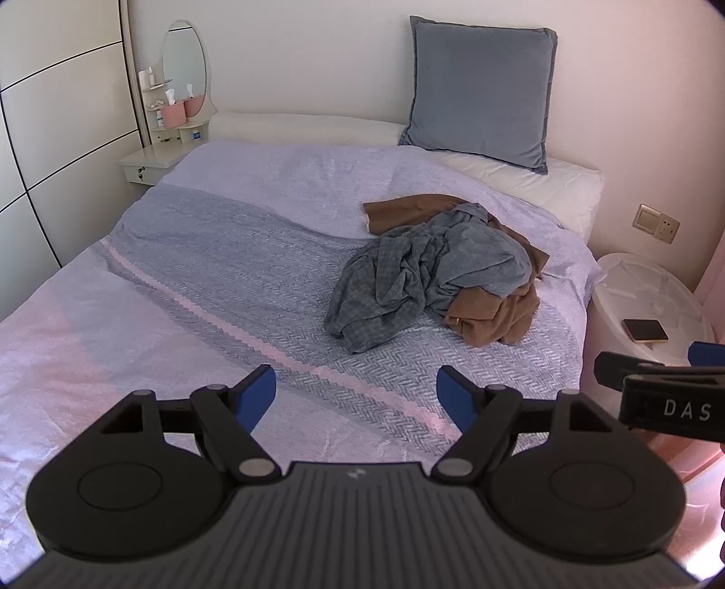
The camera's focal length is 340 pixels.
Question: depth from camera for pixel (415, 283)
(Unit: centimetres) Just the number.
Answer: 56.4

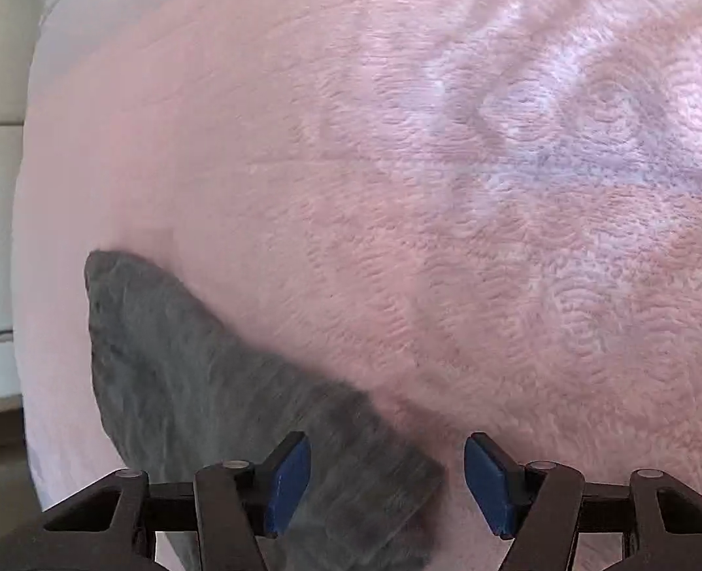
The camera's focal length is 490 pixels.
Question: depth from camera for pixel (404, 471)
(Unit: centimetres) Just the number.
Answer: 17.0

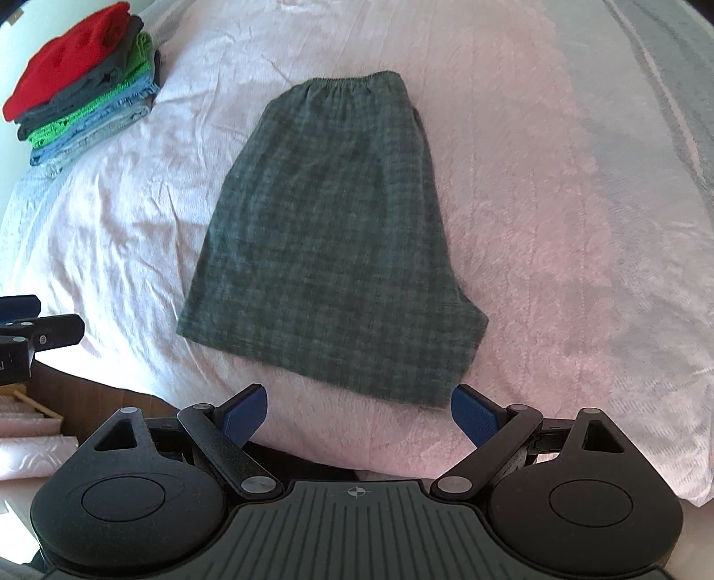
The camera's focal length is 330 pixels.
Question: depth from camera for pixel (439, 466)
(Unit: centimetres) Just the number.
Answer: 25.6

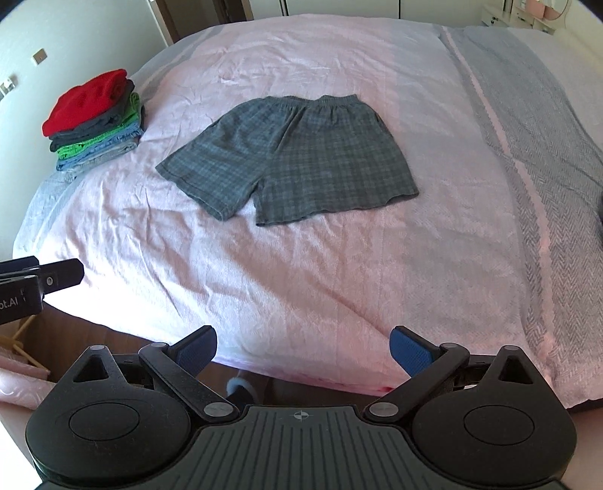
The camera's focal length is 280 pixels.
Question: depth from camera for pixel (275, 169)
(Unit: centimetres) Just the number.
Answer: 49.7

